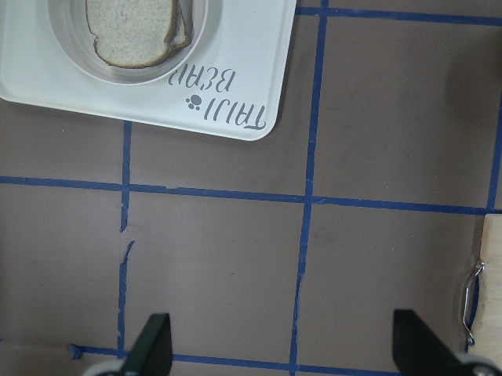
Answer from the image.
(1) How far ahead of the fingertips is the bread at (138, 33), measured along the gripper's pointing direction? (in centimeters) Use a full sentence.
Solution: The along-axis distance from the fingertips to the bread at (138, 33) works out to 31.3 centimeters.
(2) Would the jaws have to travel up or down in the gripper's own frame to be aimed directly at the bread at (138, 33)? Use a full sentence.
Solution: For pointing at the bread at (138, 33), the required vertical shift in gripper coordinates is up.
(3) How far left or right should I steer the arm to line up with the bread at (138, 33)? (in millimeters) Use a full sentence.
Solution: Measured left/right from the fingertips, the bread at (138, 33) sits 153 millimeters to the left.
